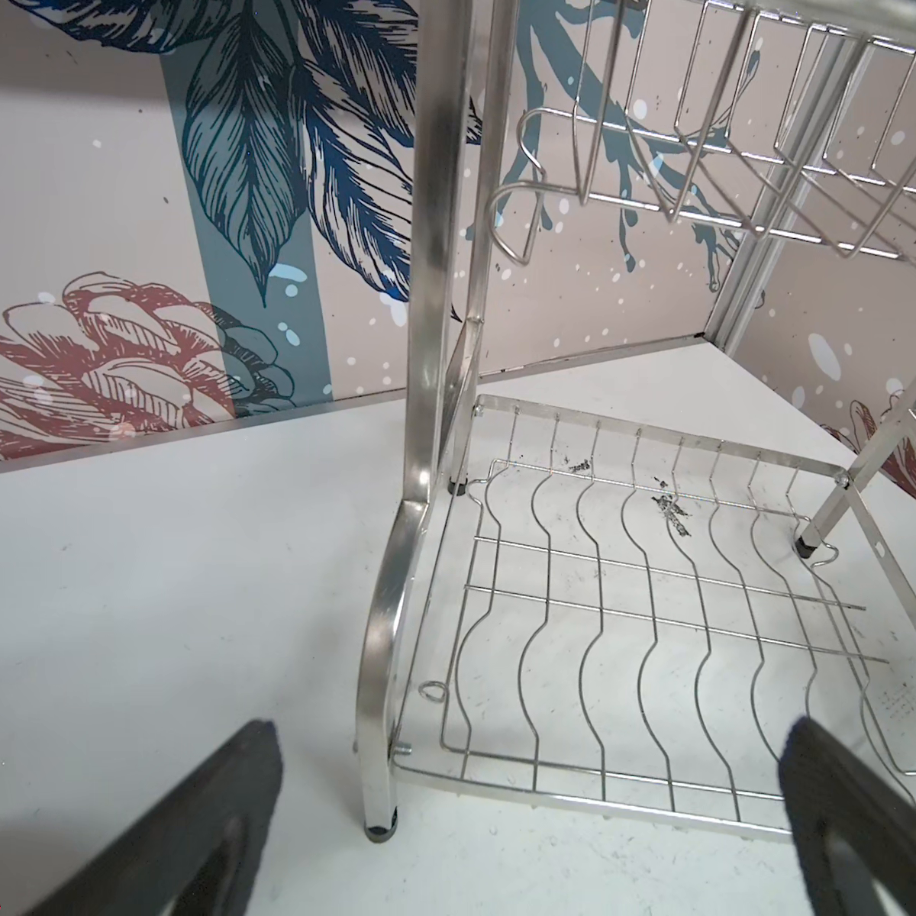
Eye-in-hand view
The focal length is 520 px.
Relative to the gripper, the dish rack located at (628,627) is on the right.
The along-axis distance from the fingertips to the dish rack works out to 8.2 inches.
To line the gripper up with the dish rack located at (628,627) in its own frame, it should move 3.0 inches to the right and 7.2 inches down.
